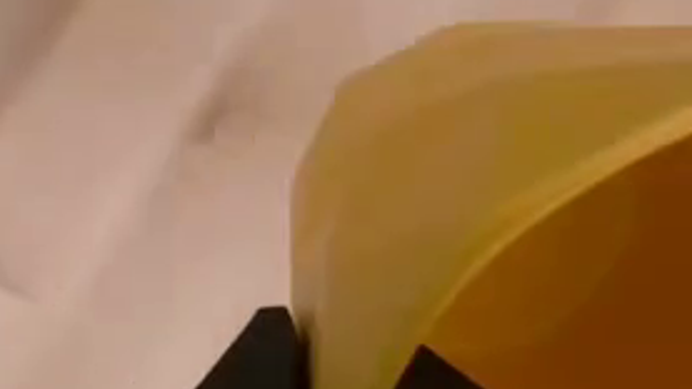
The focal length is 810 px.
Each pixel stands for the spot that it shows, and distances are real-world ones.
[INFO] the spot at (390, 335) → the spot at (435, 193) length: 0.02m
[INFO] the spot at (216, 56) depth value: 0.22m
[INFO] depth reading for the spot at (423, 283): 0.07m
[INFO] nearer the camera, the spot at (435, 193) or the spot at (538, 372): The spot at (435, 193)
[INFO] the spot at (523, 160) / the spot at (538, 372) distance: 0.08m
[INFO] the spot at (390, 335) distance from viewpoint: 0.07m
